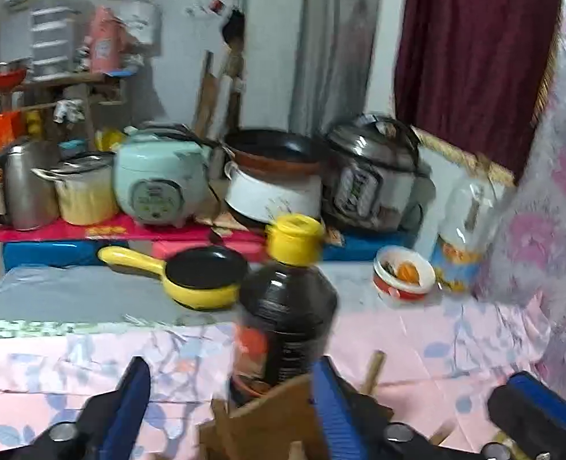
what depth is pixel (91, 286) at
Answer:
It's roughly 57.2 centimetres from the lens.
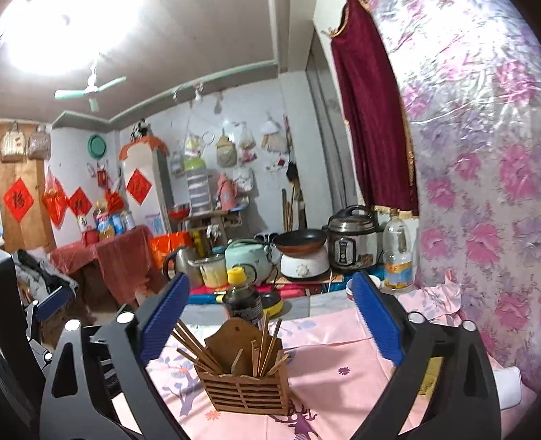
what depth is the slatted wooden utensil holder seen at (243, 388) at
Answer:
It's roughly 27.2 centimetres from the lens.
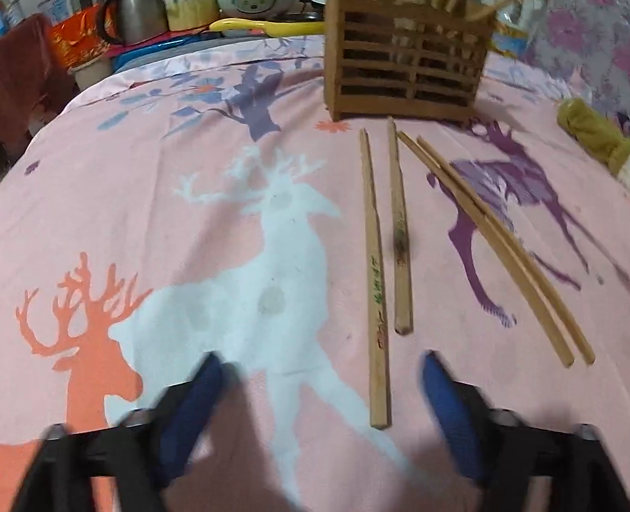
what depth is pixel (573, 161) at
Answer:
It's roughly 26.2 centimetres from the lens.
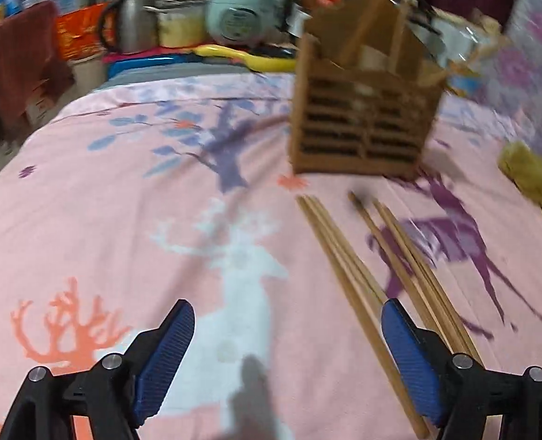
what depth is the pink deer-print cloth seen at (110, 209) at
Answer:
It's roughly 23.1 centimetres from the lens.
